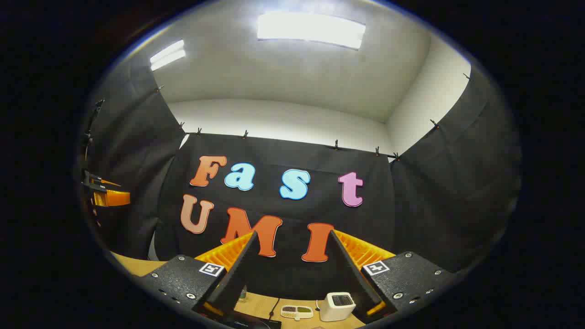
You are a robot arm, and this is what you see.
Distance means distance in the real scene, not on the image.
Input: distance between pixel x=262, y=141 and pixel x=176, y=150?
Output: 81.4cm
Input: Depth estimate for pixel x=176, y=150, please.
Output: 98.5cm
Input: Distance of pixel x=206, y=103 relative to pixel x=225, y=218?
Output: 236.2cm
